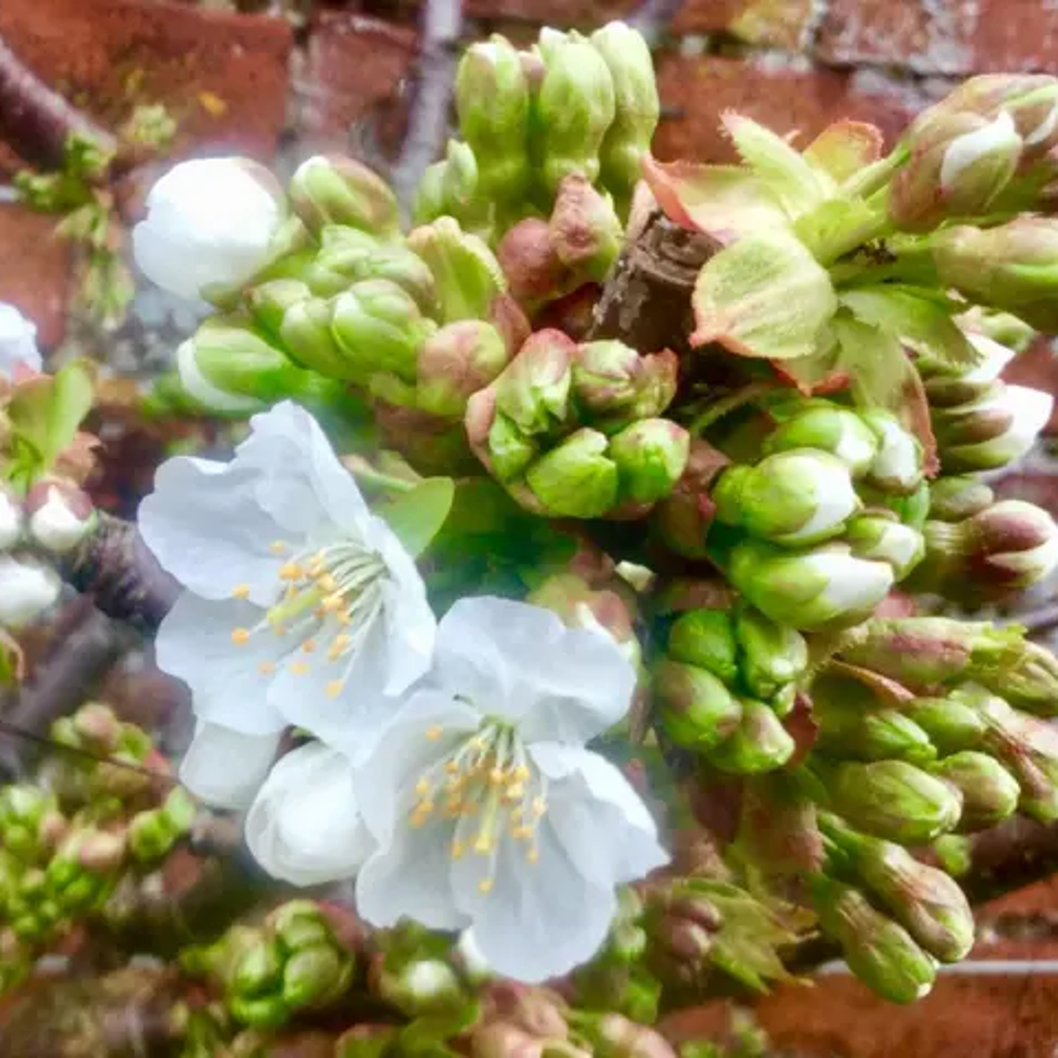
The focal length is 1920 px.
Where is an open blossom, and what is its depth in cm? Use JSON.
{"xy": [505, 792], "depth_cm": 15.1}
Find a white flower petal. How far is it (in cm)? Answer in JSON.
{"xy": [532, 668], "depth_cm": 13.9}
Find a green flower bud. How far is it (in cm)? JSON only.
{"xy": [627, 106], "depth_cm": 15.5}
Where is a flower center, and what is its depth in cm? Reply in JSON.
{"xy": [483, 794], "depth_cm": 15.6}
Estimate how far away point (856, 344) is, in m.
0.137
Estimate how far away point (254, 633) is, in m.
0.155
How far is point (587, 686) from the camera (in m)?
0.137
